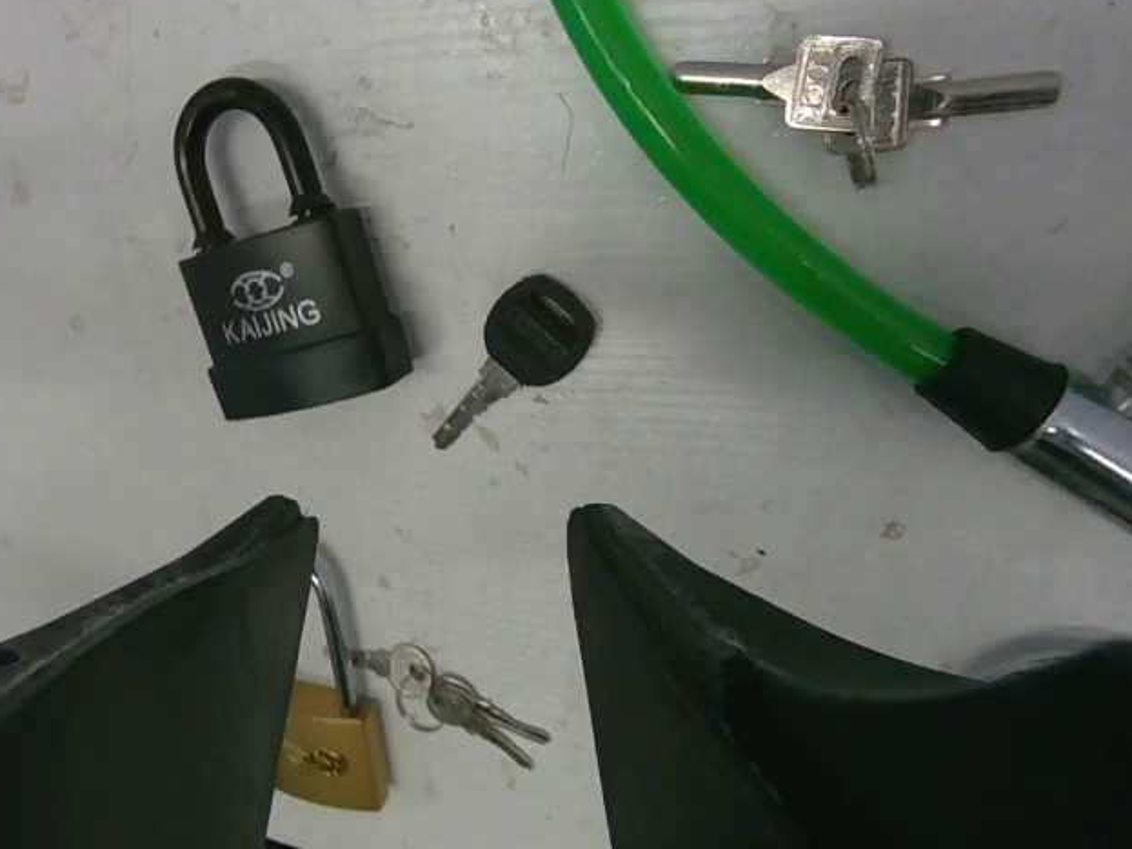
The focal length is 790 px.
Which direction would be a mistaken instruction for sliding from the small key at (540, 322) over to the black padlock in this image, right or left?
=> Right
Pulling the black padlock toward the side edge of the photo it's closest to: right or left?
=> Left
